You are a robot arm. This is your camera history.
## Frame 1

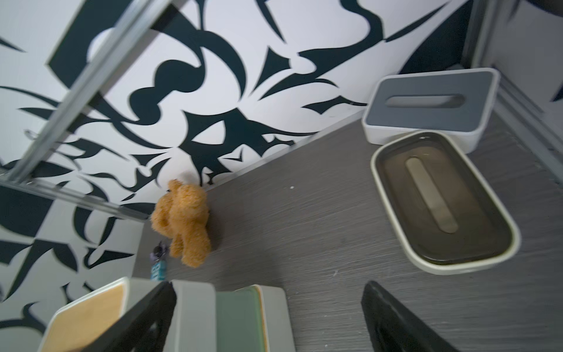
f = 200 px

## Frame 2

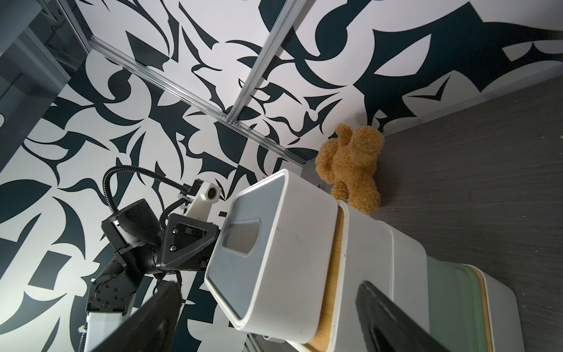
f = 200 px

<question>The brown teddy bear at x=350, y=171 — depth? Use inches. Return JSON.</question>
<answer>{"result_in": 21.4}</answer>
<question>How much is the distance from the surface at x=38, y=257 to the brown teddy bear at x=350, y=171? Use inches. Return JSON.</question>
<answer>{"result_in": 37.0}</answer>
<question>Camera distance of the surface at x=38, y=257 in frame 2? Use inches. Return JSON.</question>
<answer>{"result_in": 22.9}</answer>
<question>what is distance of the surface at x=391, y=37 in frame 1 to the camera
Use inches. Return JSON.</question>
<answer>{"result_in": 14.9}</answer>
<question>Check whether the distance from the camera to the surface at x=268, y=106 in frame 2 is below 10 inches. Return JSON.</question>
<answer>{"result": false}</answer>
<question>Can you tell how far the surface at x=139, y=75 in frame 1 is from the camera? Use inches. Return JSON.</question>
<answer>{"result_in": 16.1}</answer>
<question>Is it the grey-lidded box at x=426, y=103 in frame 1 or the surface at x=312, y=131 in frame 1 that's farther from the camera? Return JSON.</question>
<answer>{"result": "surface at x=312, y=131 in frame 1"}</answer>
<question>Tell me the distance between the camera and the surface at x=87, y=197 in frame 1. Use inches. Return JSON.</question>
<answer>{"result_in": 29.8}</answer>
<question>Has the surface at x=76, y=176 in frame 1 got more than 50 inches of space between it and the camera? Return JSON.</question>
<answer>{"result": false}</answer>
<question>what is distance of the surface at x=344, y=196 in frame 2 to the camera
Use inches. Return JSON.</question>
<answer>{"result_in": 23.2}</answer>
